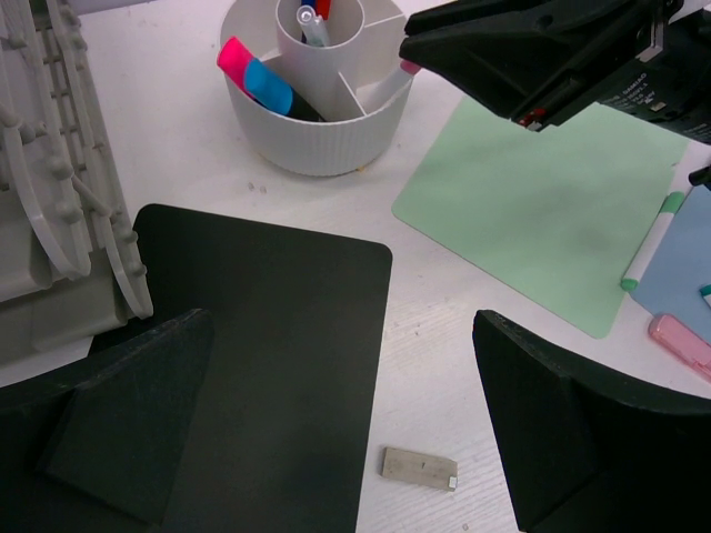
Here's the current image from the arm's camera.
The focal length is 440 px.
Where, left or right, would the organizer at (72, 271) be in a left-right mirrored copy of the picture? Right.
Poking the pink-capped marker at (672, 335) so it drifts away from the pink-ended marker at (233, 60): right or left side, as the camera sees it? Left.
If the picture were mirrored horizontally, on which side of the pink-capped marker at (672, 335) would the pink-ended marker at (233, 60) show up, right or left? Right.
